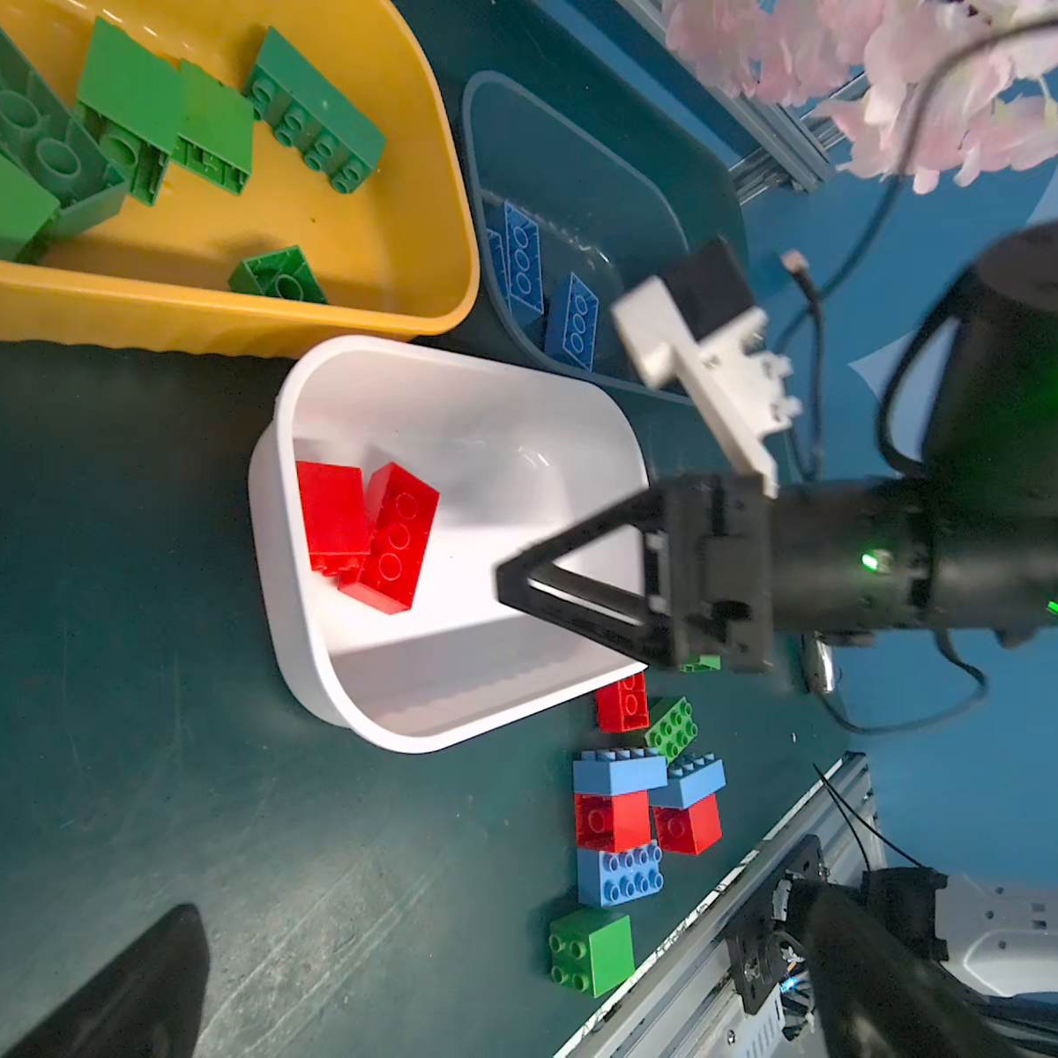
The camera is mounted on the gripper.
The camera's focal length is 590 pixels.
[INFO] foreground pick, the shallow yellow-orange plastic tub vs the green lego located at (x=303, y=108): the shallow yellow-orange plastic tub
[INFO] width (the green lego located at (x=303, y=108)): 36 mm
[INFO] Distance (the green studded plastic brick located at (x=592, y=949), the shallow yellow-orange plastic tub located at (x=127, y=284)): 359 mm
